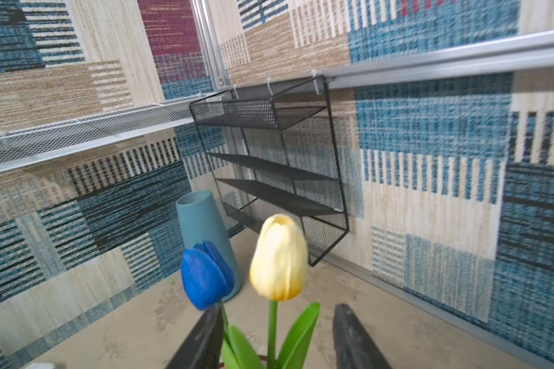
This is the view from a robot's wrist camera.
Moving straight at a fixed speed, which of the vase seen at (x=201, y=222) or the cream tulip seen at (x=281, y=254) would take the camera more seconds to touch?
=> the vase
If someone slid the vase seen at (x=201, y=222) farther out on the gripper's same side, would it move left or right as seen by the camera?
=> left
